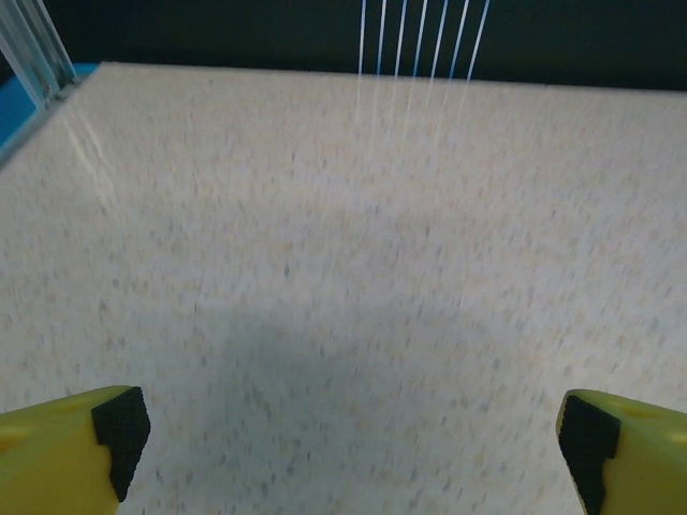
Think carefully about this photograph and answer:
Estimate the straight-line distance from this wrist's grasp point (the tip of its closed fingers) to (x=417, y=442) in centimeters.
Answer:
11.3

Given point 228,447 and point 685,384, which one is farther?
point 685,384

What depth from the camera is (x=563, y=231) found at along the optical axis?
27.7cm

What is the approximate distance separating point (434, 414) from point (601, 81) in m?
0.407

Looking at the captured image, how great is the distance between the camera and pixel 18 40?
38.2 centimetres

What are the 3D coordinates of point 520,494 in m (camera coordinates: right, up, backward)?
(0.075, -0.101, -0.176)

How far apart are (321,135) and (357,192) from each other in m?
0.074

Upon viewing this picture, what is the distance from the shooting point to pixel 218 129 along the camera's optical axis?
343mm

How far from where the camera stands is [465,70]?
16.60 inches

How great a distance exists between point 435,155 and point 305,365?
7.88 inches

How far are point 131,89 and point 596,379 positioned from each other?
425 mm

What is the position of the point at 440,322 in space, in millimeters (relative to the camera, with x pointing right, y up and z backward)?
(54, -36, -230)

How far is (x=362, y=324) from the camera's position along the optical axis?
8.97 inches

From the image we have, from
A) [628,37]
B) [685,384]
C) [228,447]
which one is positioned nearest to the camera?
[228,447]

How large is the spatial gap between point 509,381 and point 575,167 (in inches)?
7.87

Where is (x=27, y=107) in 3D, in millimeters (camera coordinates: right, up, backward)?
(-292, 138, -382)

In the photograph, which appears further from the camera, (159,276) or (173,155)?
(173,155)

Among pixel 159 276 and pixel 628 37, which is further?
pixel 628 37

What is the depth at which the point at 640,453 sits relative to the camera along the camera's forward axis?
2.69 inches

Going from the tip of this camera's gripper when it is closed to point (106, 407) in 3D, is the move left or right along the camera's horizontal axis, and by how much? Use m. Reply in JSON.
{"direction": "left", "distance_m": 0.048}

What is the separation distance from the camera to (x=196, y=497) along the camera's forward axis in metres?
0.173

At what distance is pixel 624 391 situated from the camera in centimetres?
20.7

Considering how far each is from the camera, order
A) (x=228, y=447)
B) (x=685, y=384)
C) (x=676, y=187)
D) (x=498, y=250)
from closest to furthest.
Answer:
(x=228, y=447)
(x=685, y=384)
(x=498, y=250)
(x=676, y=187)

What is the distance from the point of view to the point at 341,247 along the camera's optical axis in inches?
10.37

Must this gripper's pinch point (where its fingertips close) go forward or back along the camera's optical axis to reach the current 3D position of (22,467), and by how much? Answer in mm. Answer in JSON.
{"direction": "back", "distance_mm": 32}

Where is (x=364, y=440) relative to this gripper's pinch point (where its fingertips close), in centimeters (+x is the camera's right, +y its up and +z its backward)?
(0.8, -4.9, -9.6)

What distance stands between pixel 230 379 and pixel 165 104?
0.271 metres
